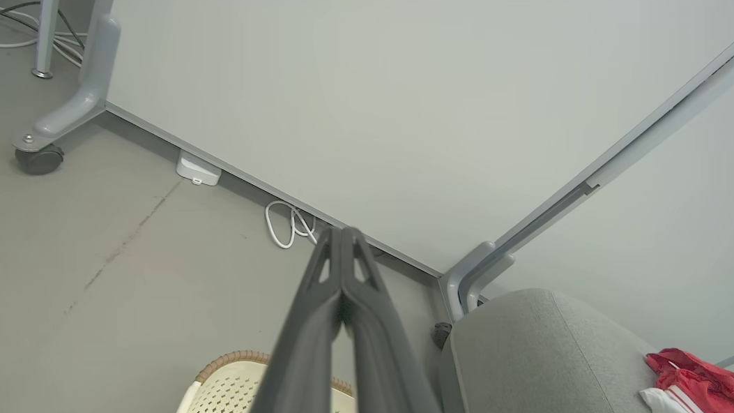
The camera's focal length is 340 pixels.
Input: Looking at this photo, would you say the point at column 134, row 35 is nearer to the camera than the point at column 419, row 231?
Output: yes
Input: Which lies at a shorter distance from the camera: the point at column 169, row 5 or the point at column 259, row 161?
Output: the point at column 169, row 5
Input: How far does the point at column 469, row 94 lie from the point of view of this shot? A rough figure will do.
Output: approximately 67 centimetres
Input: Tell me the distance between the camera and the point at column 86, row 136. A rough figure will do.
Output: approximately 66 centimetres
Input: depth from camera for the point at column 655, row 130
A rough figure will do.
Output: approximately 73 centimetres
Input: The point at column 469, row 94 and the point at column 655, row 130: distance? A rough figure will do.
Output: approximately 42 centimetres
